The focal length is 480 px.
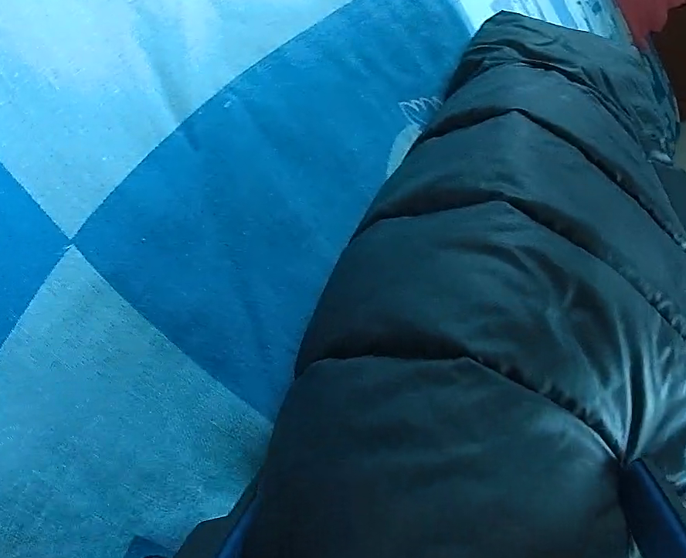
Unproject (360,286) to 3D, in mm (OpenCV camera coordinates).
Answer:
(4, 2, 118)

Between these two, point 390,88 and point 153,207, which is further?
point 390,88

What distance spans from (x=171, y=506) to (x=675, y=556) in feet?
0.344

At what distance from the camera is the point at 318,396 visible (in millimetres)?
102

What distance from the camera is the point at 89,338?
0.087 metres

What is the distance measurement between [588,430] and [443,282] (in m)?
0.047

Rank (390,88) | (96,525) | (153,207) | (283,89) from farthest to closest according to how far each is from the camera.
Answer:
1. (390,88)
2. (283,89)
3. (153,207)
4. (96,525)

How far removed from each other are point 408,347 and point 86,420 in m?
0.070

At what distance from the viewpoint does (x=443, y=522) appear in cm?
7.6

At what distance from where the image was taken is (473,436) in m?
0.086

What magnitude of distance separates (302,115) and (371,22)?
65mm

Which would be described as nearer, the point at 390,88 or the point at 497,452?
the point at 497,452

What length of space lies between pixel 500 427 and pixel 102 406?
8.2 centimetres

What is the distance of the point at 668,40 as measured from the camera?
1202 millimetres

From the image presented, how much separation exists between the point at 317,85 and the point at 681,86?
69.59 inches

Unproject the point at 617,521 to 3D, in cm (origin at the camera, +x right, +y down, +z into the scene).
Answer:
(5.9, 5.3, 8.1)

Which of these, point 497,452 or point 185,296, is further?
point 185,296

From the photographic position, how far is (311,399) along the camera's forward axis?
0.102 m

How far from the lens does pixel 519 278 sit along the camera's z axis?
0.104 m

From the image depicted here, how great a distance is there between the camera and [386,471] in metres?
0.084

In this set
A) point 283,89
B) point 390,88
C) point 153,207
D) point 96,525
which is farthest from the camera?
point 390,88

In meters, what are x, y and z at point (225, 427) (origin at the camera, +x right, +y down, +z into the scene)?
(-0.029, 0.033, 0.106)

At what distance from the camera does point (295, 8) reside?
14.1 centimetres
